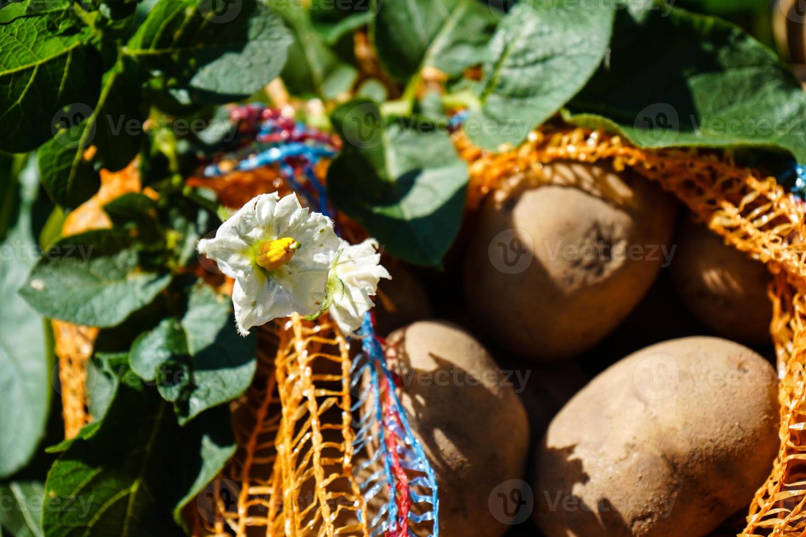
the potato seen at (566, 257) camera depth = 13.4 inches
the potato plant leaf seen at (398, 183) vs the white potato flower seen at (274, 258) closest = the white potato flower
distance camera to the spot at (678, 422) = 12.2 inches
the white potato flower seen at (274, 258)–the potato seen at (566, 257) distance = 4.8 inches
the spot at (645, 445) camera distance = 12.2 inches
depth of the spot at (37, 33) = 12.2 inches
